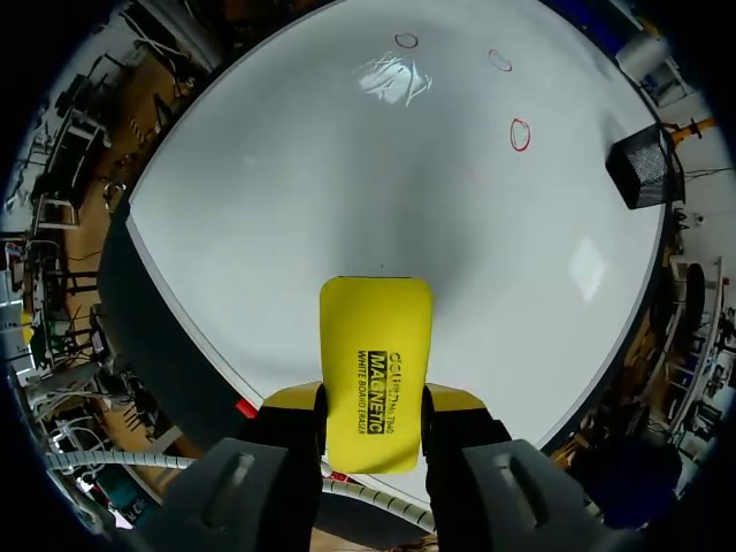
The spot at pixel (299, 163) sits 17.5 cm from the camera.
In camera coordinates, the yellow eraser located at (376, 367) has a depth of 9.2 cm.
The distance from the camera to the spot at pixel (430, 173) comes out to 17.2 cm.
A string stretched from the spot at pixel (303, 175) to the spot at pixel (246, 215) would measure 5.8 cm.
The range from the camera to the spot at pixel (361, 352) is 9.3 cm.
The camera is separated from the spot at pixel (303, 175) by 17.5 cm.
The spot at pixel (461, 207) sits 17.3 cm from the camera.
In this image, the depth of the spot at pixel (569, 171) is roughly 16.6 cm.
